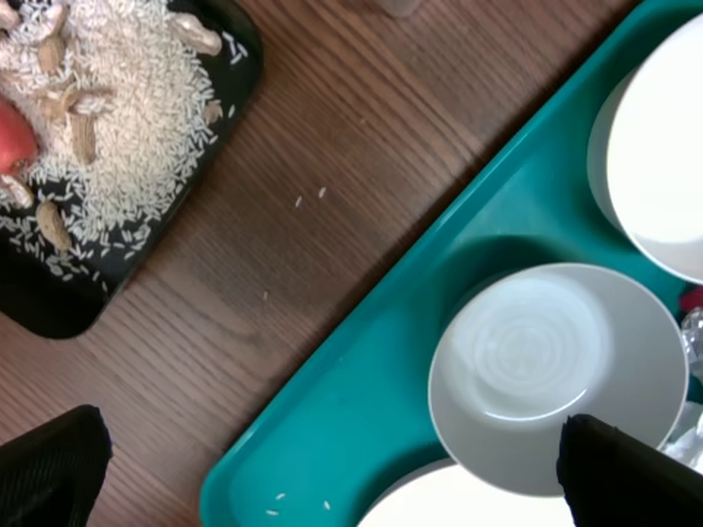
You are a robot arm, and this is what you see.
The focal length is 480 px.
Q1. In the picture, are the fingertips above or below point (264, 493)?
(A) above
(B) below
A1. A

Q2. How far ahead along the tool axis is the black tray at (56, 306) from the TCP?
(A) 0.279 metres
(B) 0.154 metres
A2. B

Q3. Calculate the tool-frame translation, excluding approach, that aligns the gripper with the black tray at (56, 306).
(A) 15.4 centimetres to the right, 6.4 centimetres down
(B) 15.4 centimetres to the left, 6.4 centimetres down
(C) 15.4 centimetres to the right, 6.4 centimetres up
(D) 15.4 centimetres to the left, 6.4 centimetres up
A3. B

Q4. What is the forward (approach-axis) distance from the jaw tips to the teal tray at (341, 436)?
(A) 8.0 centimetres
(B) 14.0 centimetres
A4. B

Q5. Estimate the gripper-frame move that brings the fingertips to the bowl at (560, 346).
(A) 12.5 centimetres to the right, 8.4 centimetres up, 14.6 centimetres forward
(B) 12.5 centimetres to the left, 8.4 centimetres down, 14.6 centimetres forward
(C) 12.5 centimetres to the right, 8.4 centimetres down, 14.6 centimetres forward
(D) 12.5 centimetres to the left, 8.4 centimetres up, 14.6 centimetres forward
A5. C

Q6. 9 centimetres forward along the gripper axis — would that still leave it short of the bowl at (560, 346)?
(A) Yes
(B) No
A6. A

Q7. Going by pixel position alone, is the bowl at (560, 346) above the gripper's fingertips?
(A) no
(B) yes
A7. B

